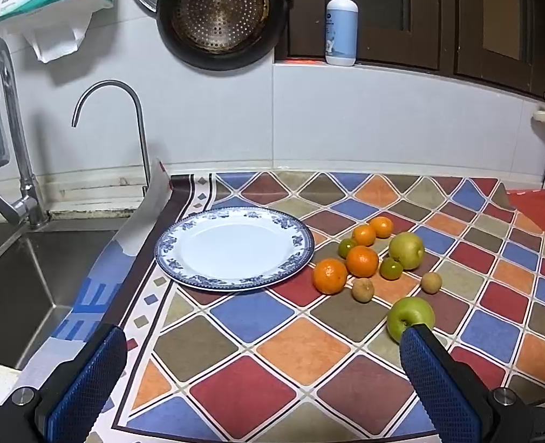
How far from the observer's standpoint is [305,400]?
0.25 metres

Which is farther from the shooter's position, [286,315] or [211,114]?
[211,114]

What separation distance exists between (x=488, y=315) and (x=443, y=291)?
0.225 feet

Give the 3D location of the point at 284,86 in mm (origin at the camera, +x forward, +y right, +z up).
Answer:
(572, 23, 246)

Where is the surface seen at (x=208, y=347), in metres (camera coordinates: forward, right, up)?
(0.303, -0.063, -0.122)

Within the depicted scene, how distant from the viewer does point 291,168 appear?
63.9 centimetres

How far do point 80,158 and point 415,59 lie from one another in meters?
0.75

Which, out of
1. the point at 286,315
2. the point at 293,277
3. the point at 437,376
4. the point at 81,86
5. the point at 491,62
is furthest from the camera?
the point at 491,62

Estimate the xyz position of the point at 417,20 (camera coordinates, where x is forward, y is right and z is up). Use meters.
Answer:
(0.568, 0.313, 0.433)

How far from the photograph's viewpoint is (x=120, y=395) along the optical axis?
0.791 ft

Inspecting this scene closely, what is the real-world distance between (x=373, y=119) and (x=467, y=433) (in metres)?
0.62

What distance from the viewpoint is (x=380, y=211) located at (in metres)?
0.58

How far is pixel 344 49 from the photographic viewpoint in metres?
0.55

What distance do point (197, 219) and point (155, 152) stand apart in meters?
0.20

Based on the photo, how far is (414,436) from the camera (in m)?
0.21

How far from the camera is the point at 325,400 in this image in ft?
0.82

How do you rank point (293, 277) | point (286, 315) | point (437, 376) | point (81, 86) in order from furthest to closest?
point (81, 86)
point (293, 277)
point (286, 315)
point (437, 376)

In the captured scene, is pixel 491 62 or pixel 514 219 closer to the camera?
pixel 514 219

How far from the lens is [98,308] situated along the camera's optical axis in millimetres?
364

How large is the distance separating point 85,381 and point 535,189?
929 millimetres

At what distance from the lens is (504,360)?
0.27 m

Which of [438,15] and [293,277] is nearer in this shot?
[293,277]

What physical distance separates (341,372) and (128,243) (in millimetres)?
362
